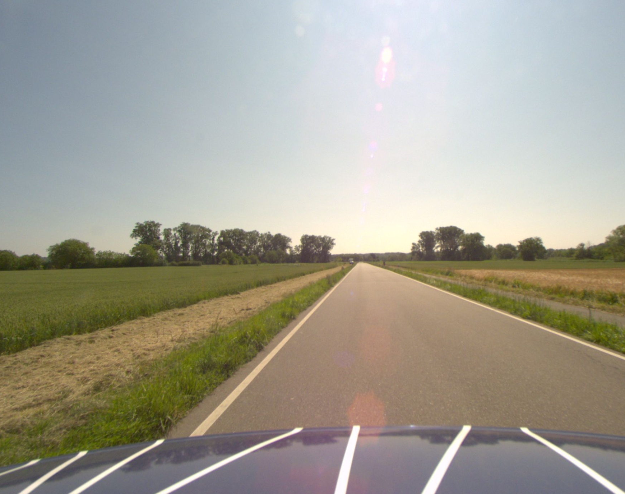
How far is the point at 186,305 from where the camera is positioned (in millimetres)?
16151

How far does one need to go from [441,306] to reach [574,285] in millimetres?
9901

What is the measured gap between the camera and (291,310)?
30.1 feet

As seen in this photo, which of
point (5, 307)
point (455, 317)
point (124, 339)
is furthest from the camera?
point (5, 307)

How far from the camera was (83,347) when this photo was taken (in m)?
9.47

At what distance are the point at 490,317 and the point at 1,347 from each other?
41.6ft

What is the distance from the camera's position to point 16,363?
27.1 feet

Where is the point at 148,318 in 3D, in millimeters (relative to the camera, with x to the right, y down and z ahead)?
(-6208, 2804, 13663)

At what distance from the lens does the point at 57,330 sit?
10190 mm

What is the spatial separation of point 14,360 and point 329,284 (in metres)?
13.6

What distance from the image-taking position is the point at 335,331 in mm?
7585

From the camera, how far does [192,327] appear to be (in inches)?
450

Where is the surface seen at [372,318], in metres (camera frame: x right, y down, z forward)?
(1.78, 2.02, 9.05)

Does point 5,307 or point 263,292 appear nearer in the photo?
point 5,307

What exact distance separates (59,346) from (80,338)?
123 centimetres

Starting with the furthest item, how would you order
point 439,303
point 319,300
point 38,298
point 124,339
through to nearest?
point 38,298
point 319,300
point 439,303
point 124,339

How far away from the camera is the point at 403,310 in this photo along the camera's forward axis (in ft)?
32.9

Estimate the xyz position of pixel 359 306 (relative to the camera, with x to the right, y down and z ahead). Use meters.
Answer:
(1.77, 2.12, 11.38)

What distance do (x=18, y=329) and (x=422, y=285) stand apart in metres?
17.9

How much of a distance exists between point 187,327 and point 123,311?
294cm

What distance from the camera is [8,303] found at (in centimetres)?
1834

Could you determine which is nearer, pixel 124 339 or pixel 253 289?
pixel 124 339

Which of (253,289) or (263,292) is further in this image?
(253,289)
